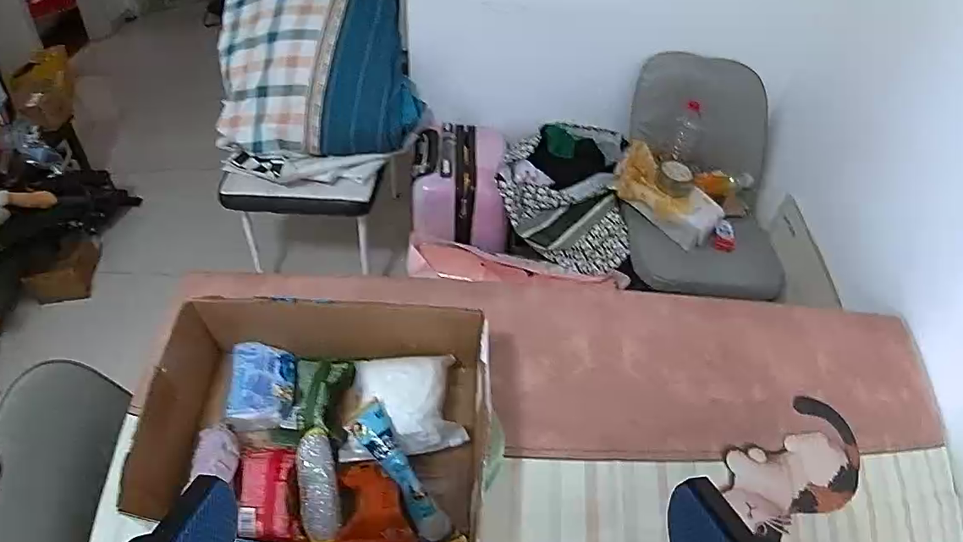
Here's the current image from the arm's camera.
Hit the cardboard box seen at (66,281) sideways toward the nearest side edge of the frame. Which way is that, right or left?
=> Left
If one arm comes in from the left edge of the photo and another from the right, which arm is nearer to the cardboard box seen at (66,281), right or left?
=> Left
